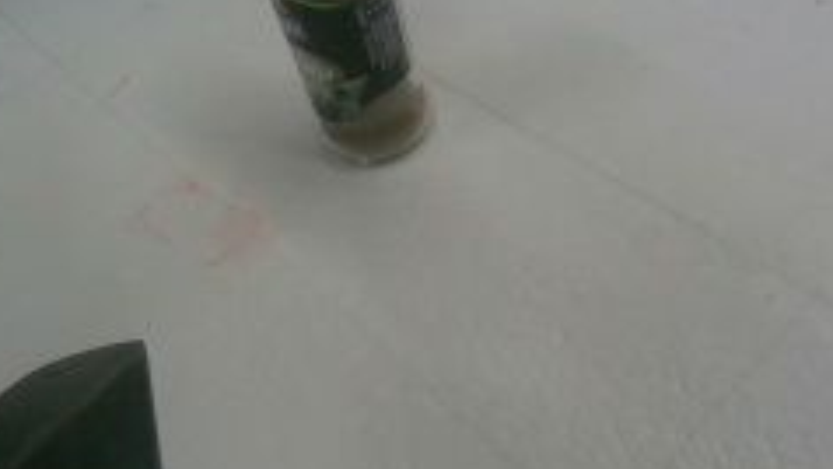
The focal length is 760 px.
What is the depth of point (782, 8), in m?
0.280
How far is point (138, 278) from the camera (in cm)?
25.2
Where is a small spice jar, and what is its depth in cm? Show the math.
Pixel: (337, 19)
Edge pixels: (283, 37), (400, 13)
Size in pixels = sqrt((400 - 283)^2 + (37 - 13)^2) = 119 px
True size ≈ 3.6 cm
Depth = focal length * true size / size in pixels = 760 * 3.6 / 119 = 23.0 cm
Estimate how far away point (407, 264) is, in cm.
23.8
